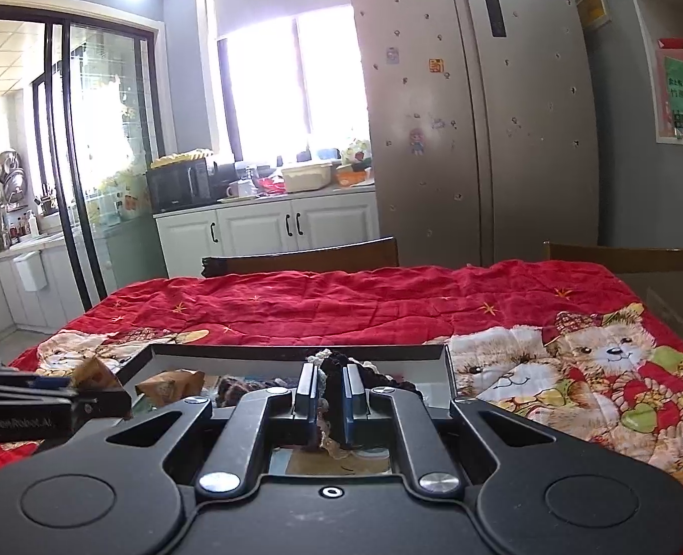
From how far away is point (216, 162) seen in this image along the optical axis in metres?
2.032

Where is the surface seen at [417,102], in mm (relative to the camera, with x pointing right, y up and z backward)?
(283, 642, -1251)

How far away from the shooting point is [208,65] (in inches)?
81.32

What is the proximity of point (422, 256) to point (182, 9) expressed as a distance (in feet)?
7.622

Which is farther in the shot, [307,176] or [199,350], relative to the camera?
[307,176]

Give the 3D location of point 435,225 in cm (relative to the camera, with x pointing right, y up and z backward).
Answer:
(36.0, 19.6, -139.1)

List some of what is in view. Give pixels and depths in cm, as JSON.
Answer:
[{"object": "steel fridge", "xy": [474, 117], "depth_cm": 122.6}]

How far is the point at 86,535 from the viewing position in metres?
0.034

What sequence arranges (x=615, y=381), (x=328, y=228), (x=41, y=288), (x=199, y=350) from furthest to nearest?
(x=41, y=288), (x=328, y=228), (x=199, y=350), (x=615, y=381)

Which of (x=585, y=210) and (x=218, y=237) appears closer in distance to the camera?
(x=585, y=210)

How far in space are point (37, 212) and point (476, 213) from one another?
3.859 m

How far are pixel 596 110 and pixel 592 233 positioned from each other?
20.17 inches

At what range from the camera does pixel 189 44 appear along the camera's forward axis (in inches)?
79.71

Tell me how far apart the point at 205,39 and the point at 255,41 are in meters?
0.342

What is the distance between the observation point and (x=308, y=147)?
217.2 centimetres

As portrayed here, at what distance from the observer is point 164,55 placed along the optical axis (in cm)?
205.4

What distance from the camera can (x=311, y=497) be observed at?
53mm

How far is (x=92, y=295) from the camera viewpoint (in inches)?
68.00
